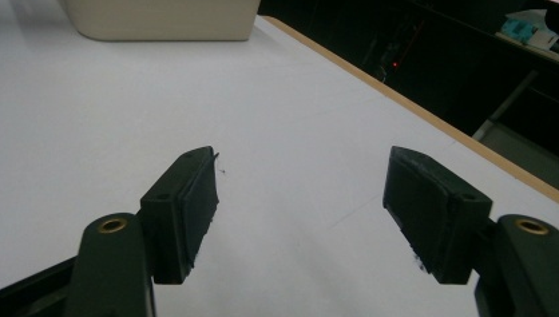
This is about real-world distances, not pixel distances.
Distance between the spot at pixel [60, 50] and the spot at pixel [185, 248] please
34.4 centimeters

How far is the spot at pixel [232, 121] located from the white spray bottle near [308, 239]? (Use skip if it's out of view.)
skip

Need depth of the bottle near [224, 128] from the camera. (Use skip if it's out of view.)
skip

